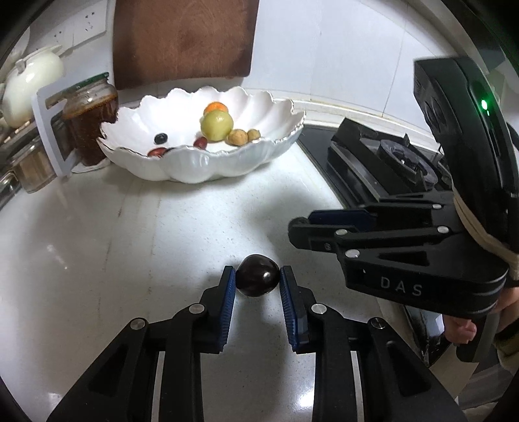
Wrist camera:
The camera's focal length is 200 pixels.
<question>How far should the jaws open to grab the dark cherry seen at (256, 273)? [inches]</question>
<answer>1.0 inches</answer>
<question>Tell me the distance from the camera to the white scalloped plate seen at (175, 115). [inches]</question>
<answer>12.1 inches</answer>
